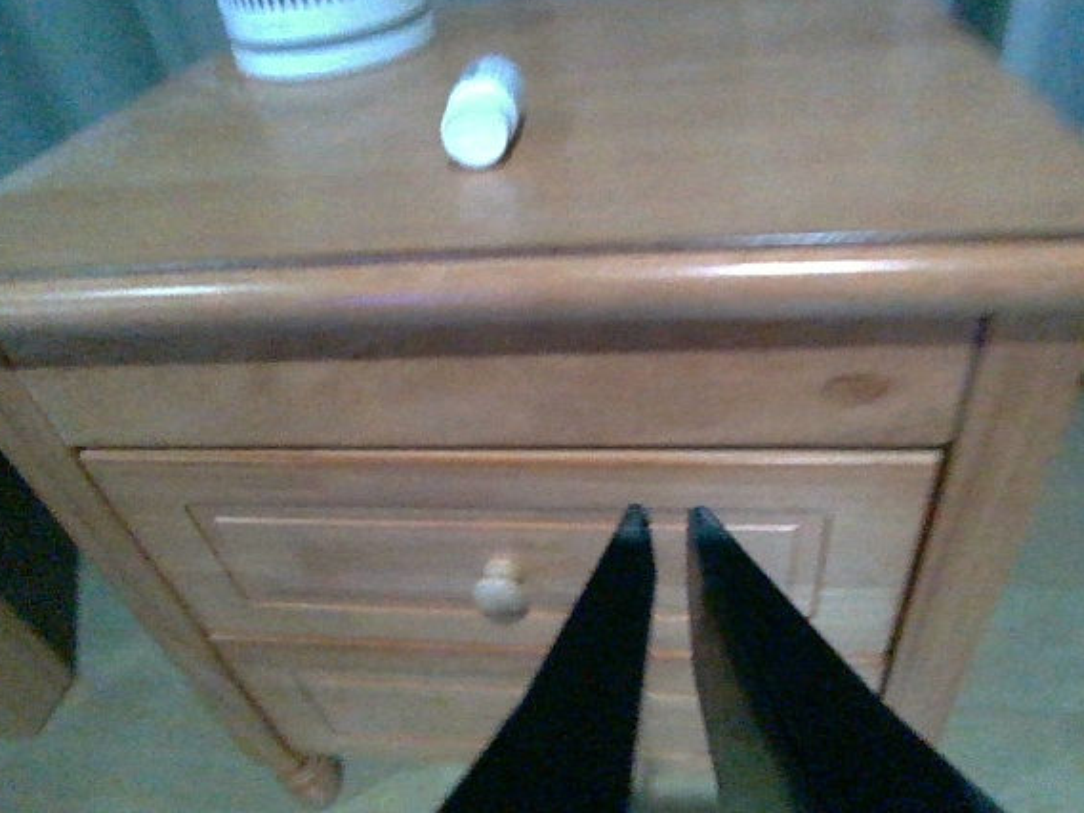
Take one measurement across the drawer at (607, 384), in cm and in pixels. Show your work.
Physical size ≈ 37.9 cm
Edge pixels: (27, 386), (964, 383)
Size in the image = √((964 − 27)² + (386 − 383)²) = 937 px
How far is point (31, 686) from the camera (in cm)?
68.4
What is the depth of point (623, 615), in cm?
7.6
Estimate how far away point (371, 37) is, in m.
0.448
